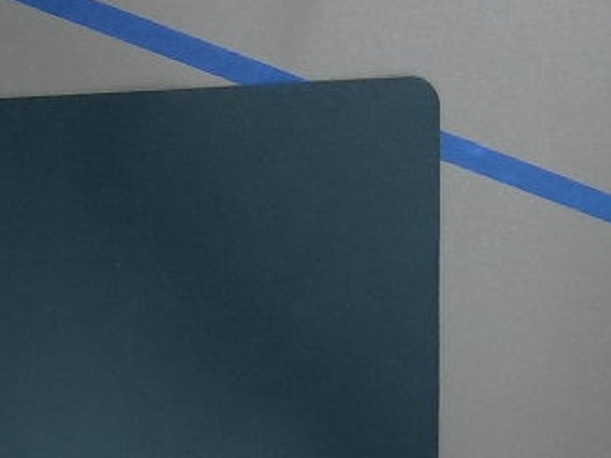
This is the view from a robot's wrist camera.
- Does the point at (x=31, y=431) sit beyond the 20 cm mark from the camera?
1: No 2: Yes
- 2
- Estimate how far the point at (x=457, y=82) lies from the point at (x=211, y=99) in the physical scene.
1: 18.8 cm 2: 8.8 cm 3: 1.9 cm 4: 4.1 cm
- 2
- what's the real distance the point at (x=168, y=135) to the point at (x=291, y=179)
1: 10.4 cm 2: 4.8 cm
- 2
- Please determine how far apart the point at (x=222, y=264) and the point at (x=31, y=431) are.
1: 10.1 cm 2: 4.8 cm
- 1
